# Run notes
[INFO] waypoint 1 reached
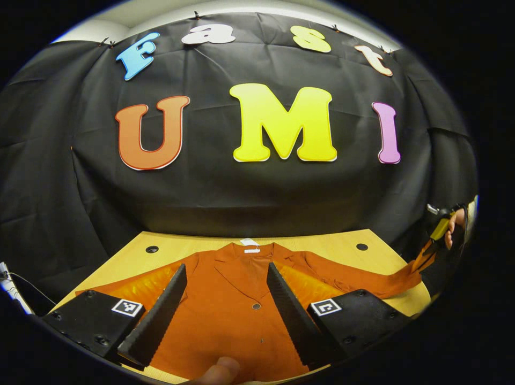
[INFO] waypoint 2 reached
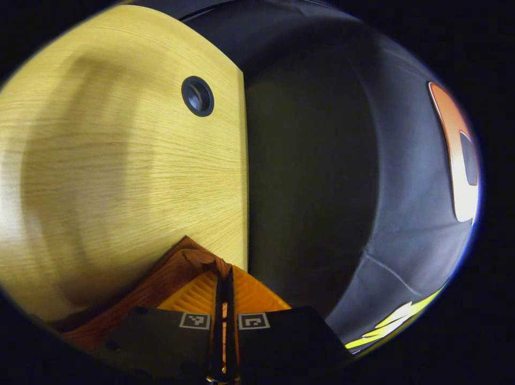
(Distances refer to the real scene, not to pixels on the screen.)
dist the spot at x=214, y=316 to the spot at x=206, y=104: 9.4 inches
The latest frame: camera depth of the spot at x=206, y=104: 7.2 inches
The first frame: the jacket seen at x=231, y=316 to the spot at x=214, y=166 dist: 18.9 inches
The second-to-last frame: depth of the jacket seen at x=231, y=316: 11.1 inches
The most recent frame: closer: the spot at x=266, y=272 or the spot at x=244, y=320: The spot at x=244, y=320
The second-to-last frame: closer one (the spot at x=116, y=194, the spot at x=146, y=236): The spot at x=116, y=194
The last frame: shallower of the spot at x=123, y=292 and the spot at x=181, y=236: The spot at x=123, y=292
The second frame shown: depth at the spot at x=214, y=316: 2.5 inches
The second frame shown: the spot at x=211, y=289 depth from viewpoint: 3.7 inches
